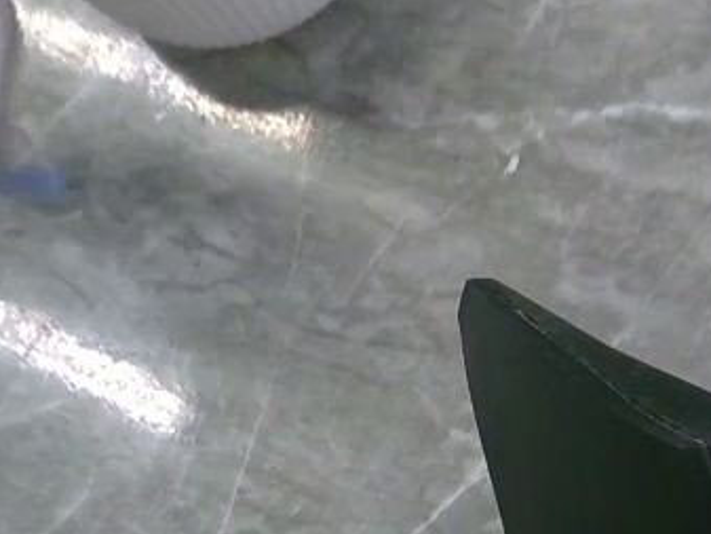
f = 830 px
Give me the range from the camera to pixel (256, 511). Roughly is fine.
Approximately 34 centimeters
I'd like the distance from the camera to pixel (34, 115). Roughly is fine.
Approximately 36 centimeters
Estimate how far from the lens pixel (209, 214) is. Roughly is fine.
Approximately 35 centimeters
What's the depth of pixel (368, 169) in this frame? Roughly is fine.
Approximately 34 centimeters
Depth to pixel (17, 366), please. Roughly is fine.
Approximately 35 centimeters
